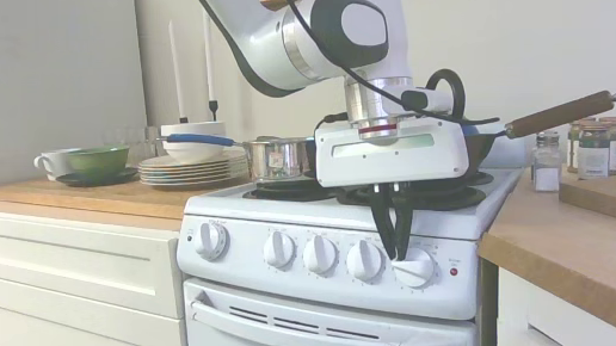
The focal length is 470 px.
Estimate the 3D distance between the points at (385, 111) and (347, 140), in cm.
7.5
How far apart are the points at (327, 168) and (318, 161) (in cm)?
1.8
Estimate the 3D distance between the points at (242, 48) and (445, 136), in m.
0.257
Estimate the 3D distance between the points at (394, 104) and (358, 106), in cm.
4.4
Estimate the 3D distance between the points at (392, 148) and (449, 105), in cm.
8.4
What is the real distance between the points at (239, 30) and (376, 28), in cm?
16.1
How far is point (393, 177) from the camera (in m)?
0.579
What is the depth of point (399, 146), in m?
0.574
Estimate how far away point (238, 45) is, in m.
0.558
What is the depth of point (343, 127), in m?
0.626
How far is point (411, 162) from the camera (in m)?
0.564
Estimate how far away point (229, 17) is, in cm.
53.8
